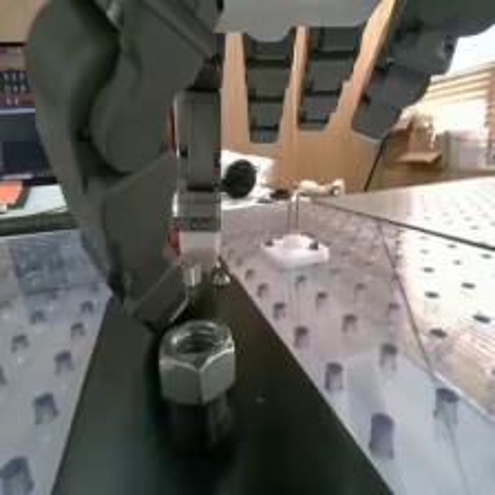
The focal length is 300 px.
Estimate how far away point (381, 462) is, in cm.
7.6
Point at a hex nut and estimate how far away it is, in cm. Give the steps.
Location: (197, 359)
Edge pixels: (160, 362), (235, 362)
Size in the image = 235 - 160 = 75 px
Physical size ≈ 1.8 cm
Depth = focal length · physical size / size in the image = 300 · 1.8 / 75 = 7.2 cm
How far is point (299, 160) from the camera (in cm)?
283.6
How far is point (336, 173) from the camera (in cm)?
300.1
